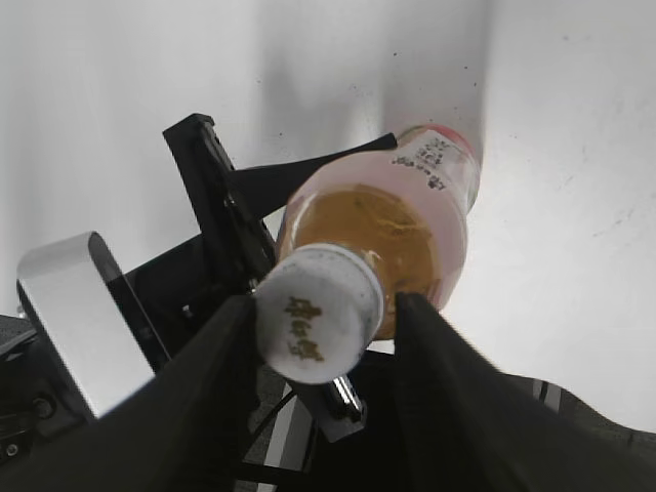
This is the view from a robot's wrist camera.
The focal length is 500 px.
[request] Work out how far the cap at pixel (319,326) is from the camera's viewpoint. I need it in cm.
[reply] 11 centimeters
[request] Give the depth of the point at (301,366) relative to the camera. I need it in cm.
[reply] 11 centimeters
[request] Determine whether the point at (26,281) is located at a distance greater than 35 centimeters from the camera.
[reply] no
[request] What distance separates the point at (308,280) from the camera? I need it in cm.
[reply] 11 centimeters
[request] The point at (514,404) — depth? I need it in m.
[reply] 0.07 meters
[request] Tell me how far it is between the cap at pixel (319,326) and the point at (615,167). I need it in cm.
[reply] 24 centimeters
